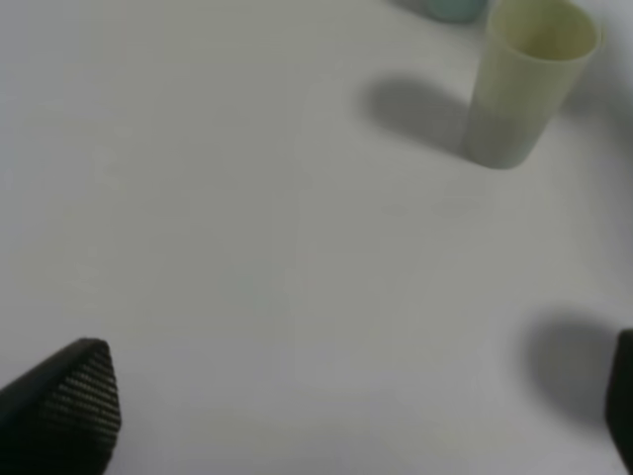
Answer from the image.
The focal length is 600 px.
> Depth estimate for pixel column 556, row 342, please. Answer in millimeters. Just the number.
319
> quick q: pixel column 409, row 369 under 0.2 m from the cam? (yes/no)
No.
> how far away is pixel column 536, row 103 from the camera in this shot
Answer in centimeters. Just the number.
34.6
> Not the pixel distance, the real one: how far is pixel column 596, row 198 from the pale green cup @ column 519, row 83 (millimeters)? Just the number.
104
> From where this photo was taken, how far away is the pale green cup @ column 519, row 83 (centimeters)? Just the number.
33.7
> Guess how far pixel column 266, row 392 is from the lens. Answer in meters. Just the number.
0.295
